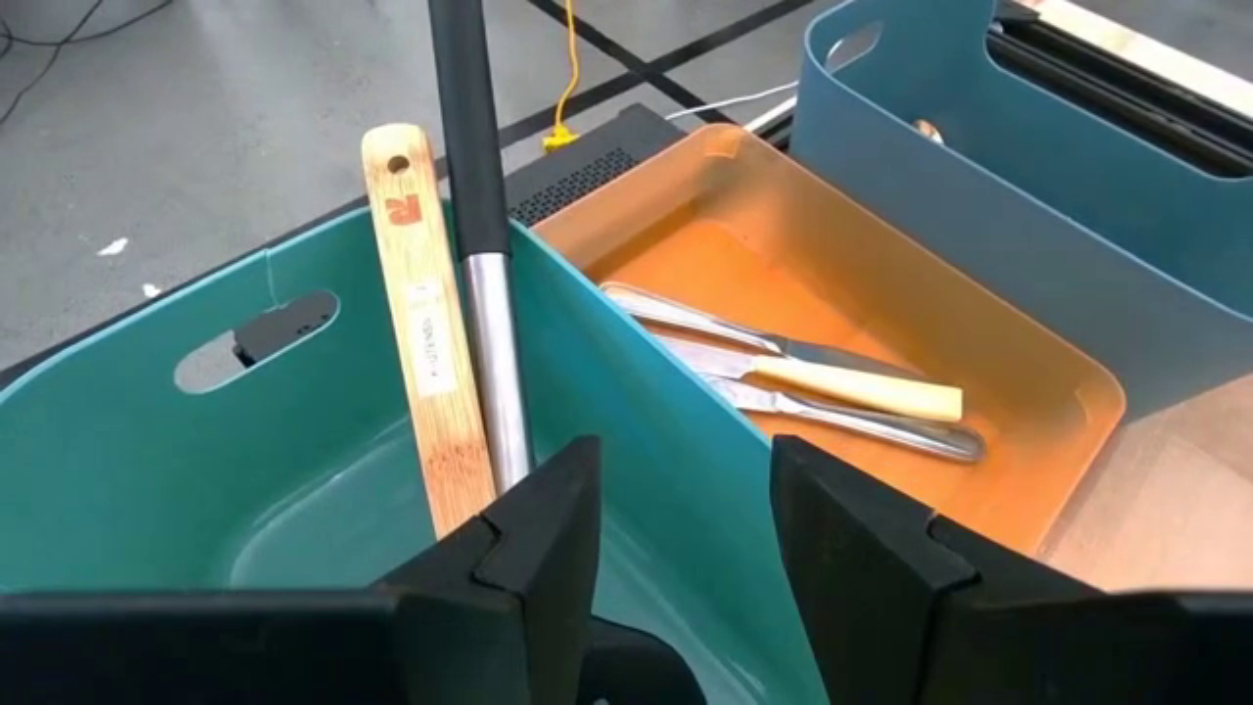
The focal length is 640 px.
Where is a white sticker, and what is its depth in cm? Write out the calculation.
Location: (427, 316)
Edges: (422, 283), (438, 394)
Size in the image = √((438 - 422)² + (394 - 283)²) = 112 px
True size ≈ 3.8 cm
Depth = focal length × true size / size in the image = 640 × 3.8 / 112 = 21.7 cm
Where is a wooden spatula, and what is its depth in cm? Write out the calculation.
Location: (402, 187)
Edges: (396, 334), (461, 321)
Size in the image = √((461 - 396)² + (334 - 321)²) = 66 px
True size ≈ 2.2 cm
Depth = focal length × true size / size in the image = 640 × 2.2 / 66 = 21.3 cm
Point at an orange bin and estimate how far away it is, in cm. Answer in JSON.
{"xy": [719, 228], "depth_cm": 41.2}
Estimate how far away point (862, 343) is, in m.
0.371
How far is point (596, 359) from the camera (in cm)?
23.9
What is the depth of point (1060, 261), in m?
0.280
